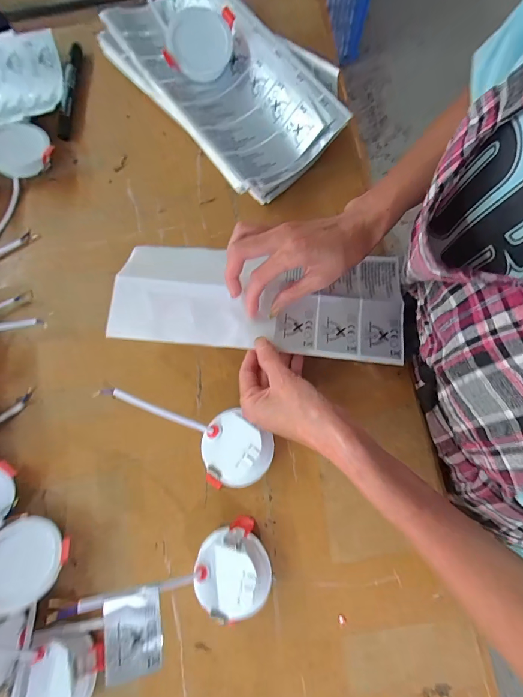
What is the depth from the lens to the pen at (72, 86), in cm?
44.2
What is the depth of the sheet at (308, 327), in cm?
36.3
